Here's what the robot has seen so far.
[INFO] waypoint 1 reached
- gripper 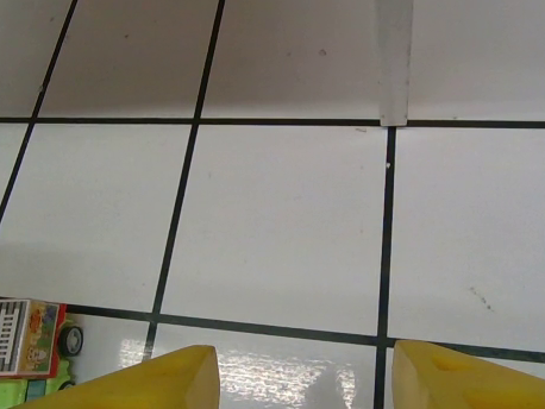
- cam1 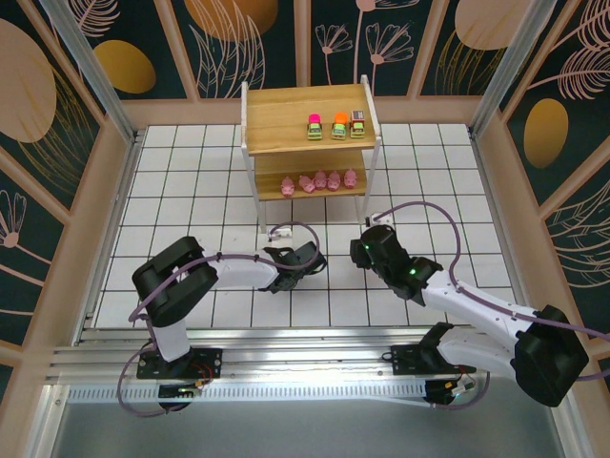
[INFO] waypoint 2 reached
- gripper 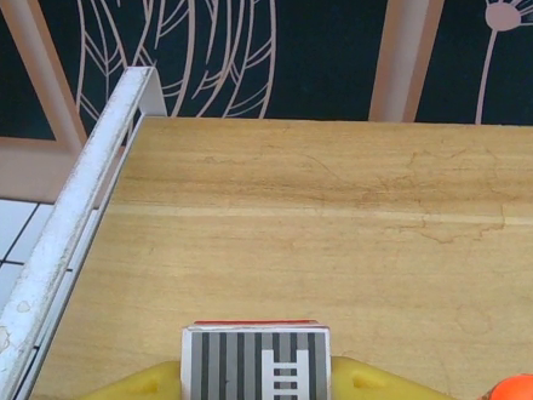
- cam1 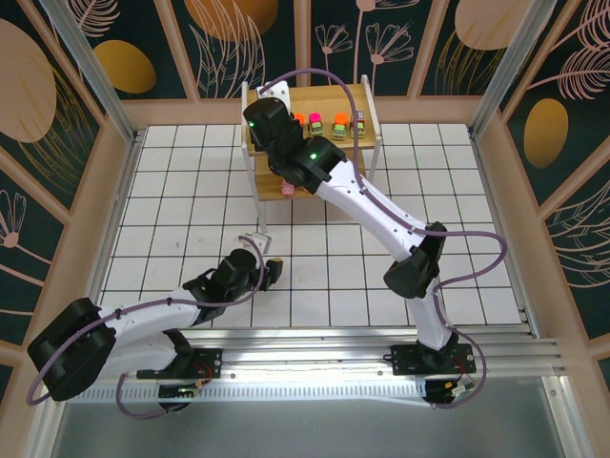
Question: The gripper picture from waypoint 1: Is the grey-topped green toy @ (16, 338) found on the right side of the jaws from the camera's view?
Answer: no

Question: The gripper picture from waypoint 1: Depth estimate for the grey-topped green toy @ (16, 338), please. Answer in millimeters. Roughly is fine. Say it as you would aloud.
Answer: one hundred seventy-eight millimetres

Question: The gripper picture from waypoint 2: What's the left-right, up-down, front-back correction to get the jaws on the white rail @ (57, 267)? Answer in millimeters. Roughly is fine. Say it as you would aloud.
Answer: left fifty-two millimetres, up two millimetres and forward thirty-nine millimetres

